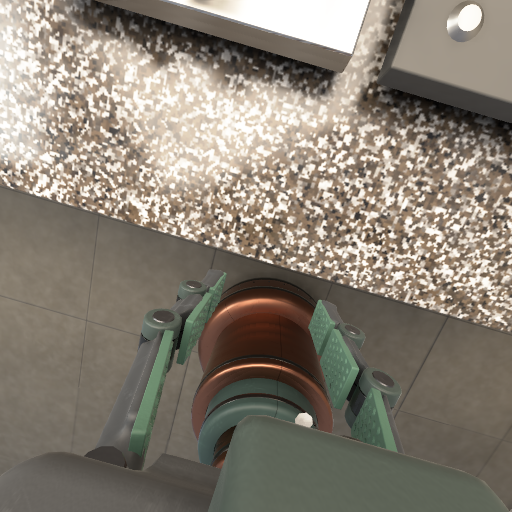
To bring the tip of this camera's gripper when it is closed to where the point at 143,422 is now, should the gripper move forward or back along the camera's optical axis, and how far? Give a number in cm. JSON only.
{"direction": "back", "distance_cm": 10.4}

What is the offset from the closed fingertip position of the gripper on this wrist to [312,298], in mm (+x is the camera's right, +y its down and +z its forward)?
(220, 133, 844)

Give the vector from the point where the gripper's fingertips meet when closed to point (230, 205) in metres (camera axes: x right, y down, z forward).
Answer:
(-0.036, -0.093, 0.107)

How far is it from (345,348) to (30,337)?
1.59m

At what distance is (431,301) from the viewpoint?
28.6cm

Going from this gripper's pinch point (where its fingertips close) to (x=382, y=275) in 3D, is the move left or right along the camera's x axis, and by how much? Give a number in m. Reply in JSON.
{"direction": "right", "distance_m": 0.135}

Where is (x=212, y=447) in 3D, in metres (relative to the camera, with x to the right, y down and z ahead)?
(-0.100, 0.441, 0.578)

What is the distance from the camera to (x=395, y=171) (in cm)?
25.6

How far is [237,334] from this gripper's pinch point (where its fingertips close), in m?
0.64

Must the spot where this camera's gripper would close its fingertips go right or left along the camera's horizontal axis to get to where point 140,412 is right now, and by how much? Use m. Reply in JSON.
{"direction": "left", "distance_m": 0.038}

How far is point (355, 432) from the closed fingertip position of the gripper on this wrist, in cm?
8.1

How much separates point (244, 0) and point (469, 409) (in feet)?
5.34

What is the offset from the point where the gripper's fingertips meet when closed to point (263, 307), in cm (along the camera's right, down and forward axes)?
(1.8, 14.0, 69.9)

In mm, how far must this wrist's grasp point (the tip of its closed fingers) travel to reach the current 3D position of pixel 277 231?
129

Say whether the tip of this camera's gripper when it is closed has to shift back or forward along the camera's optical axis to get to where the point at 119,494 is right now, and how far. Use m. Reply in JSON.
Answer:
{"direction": "back", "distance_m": 0.132}

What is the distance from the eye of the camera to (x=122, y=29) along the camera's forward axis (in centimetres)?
24.1

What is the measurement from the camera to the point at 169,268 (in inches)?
42.05

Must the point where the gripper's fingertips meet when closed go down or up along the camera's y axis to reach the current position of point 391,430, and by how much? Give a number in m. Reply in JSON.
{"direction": "down", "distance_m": 0.021}

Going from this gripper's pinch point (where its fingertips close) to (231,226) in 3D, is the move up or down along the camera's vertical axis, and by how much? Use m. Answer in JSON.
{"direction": "up", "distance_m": 0.071}

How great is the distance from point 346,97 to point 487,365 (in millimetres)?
1385
